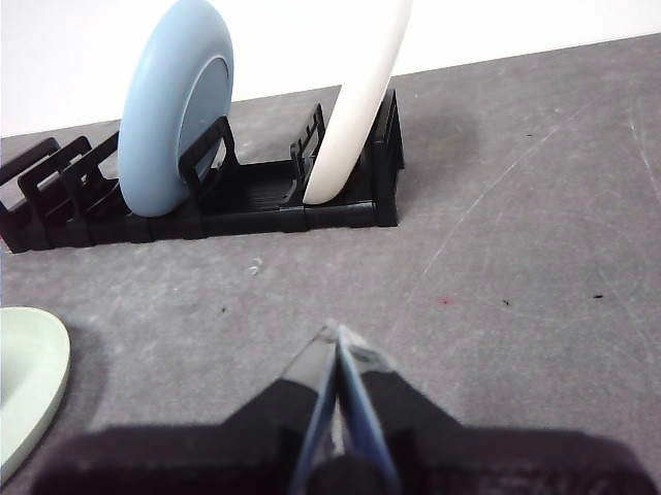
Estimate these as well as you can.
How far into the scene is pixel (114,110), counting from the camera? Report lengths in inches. 32.5 inches from the camera.
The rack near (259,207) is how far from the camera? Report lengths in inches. The camera is 16.5 inches from the rack near (259,207).
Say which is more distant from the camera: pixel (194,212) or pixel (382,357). Pixel (194,212) is the more distant one.
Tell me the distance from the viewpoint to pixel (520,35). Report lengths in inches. Roughly 26.7 inches.
